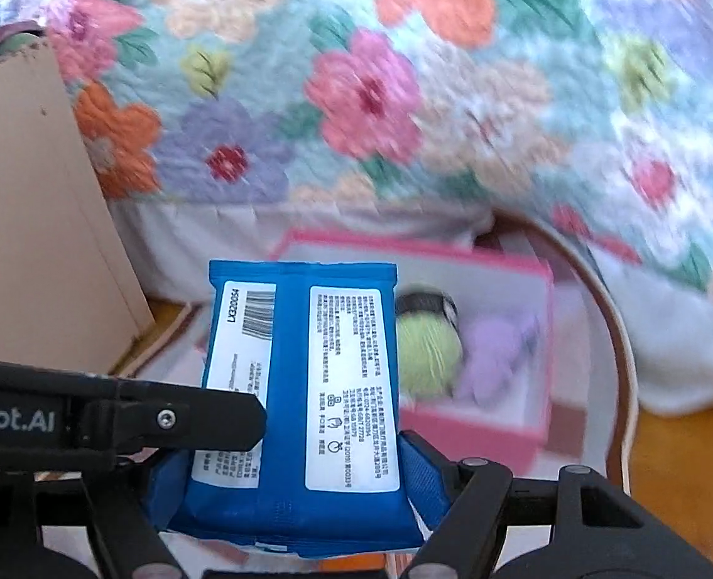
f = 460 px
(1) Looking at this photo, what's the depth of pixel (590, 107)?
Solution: Approx. 327 millimetres
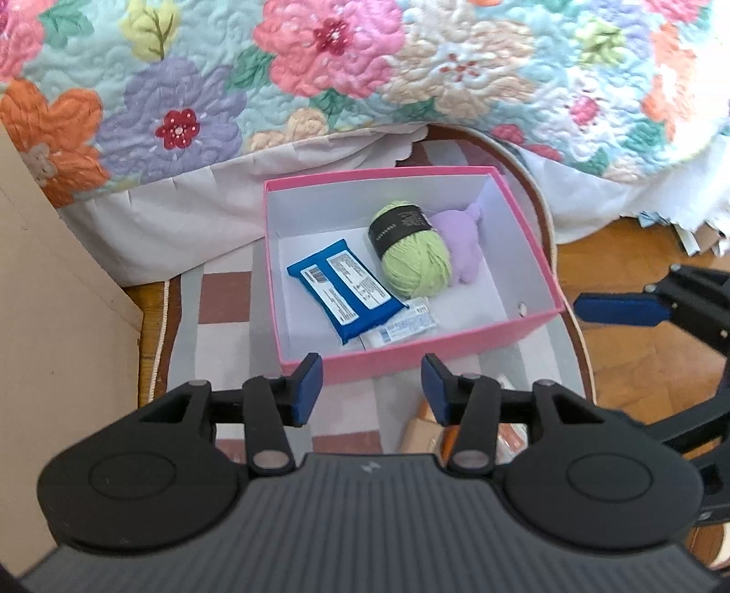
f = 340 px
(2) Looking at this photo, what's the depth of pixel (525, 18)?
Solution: Approx. 213 millimetres
